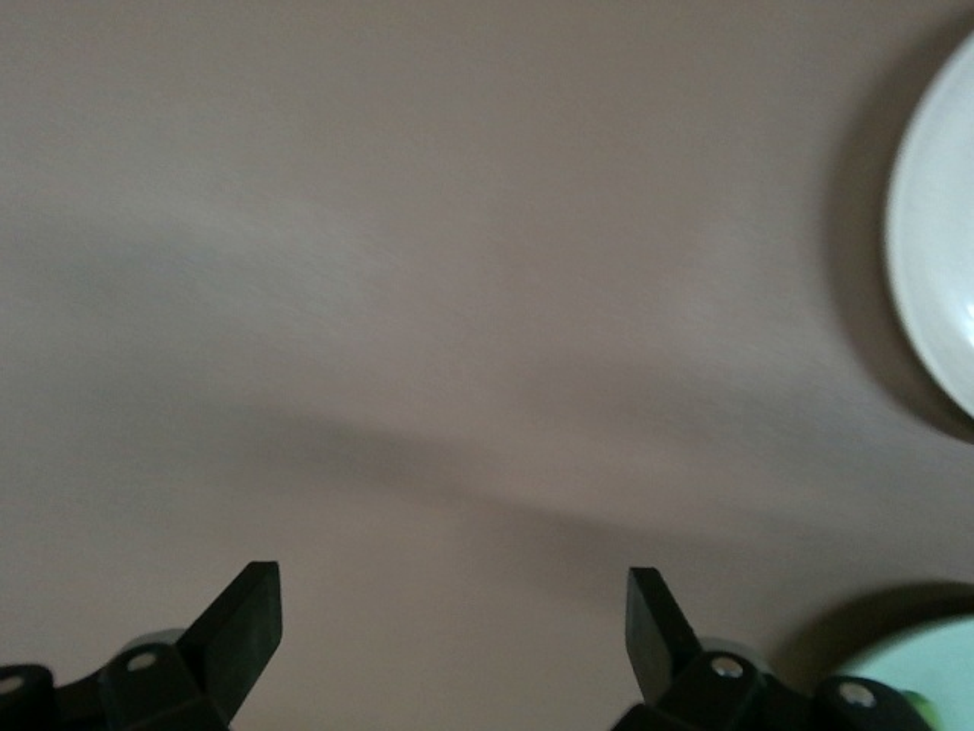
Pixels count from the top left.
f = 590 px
Measured against the claw, the cream plate near (936, 245) lies right.
For a straight-on approach to the green plate near (913, 670), shift the end effector 7.7in right and 3.0in down.
In the camera picture, the jaws need to travel toward the cream plate near (936, 245) by going up.
The camera's distance to the green plate near (913, 670) comes out to 10.1in.
